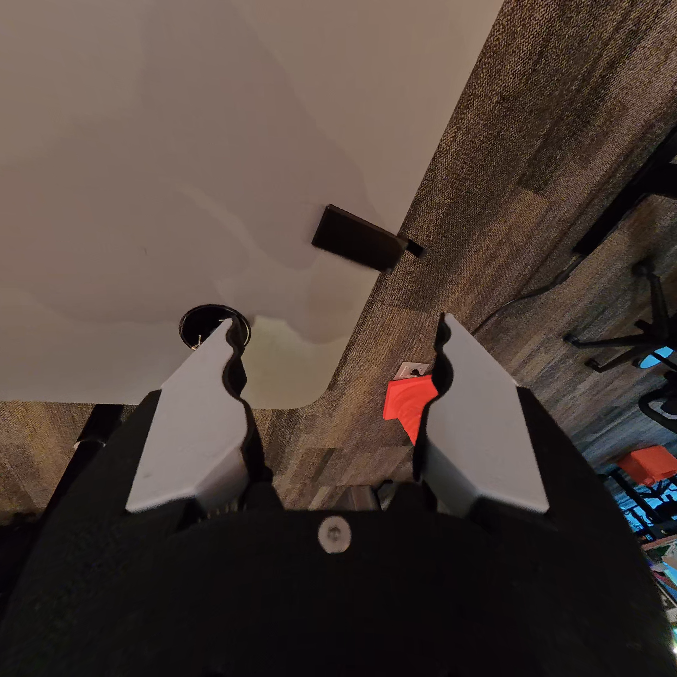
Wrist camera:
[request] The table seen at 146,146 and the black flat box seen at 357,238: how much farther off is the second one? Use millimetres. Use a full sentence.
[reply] The black flat box seen at 357,238 sits deeper in the scene than the table seen at 146,146, by 40 millimetres.
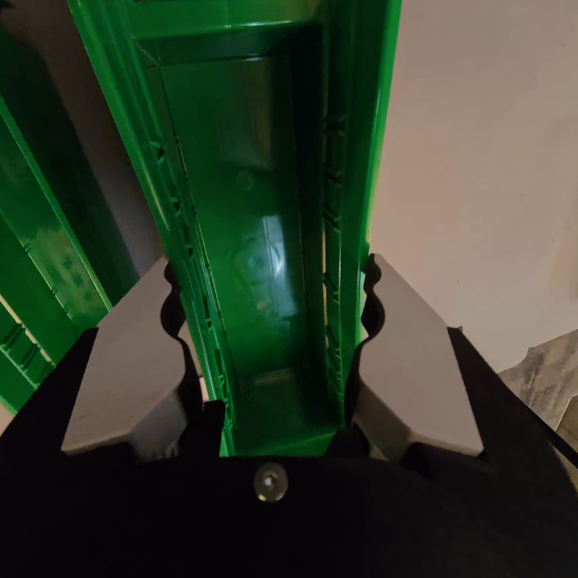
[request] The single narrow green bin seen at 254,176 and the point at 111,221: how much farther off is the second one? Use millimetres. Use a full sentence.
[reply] The point at 111,221 sits deeper in the scene than the single narrow green bin seen at 254,176, by 51 millimetres.
